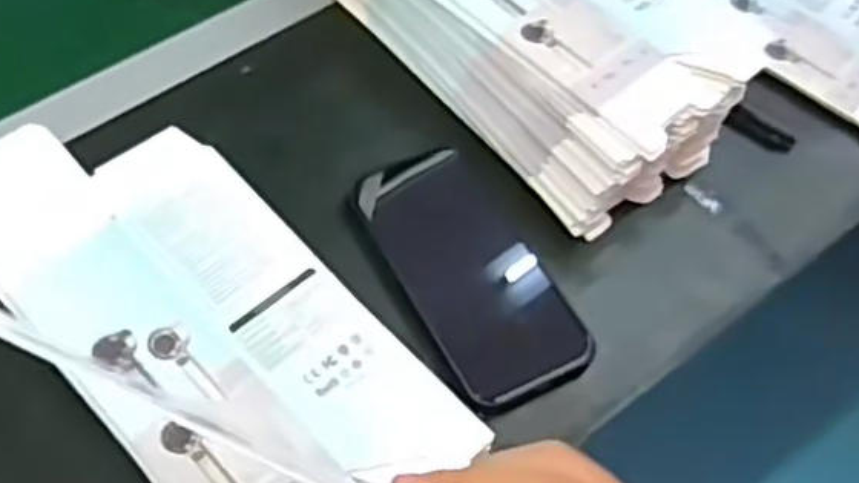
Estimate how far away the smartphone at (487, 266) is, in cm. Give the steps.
Edges: (403, 162), (547, 391)
True size across the view ≈ 14.4 cm
Size in pixels = √((547 − 403)² + (391 − 162)²) = 271 px
Focal length ≈ 990 px
Distance from the camera = focal length × true size ÷ size in pixels = 990 × 14.4 ÷ 271 = 52.6 cm
